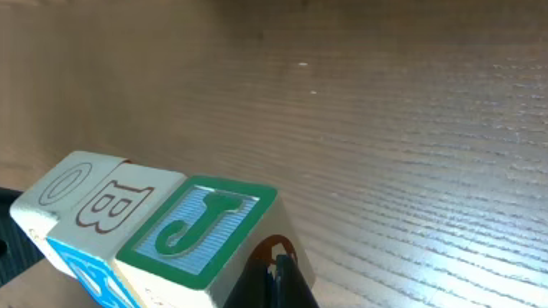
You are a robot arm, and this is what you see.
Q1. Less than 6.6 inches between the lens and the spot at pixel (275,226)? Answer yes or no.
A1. Yes

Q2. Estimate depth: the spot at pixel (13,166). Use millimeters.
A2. About 552 millimeters

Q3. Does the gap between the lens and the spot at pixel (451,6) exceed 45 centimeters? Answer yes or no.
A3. No

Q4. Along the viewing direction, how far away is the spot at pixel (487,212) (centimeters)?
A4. About 20.9 centimeters

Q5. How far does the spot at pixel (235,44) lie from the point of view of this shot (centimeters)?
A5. About 29.6 centimeters

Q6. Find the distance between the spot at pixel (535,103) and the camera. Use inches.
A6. About 7.5 inches

